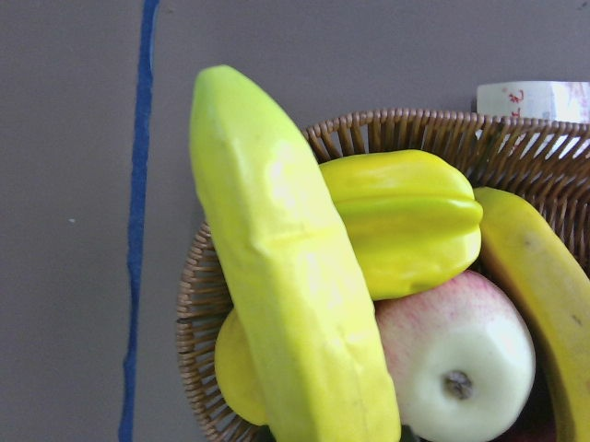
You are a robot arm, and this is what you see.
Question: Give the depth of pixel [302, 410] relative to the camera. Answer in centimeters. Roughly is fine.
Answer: That's 12 centimeters.

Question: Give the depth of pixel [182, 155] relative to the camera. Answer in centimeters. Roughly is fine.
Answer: That's 26 centimeters.

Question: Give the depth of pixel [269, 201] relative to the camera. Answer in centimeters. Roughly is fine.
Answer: That's 12 centimeters.

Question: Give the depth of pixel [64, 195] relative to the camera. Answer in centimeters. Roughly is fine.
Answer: That's 27 centimeters.

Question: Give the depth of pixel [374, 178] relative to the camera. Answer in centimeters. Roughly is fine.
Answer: That's 20 centimeters.

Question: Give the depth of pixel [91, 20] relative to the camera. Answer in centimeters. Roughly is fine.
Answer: That's 25 centimeters.

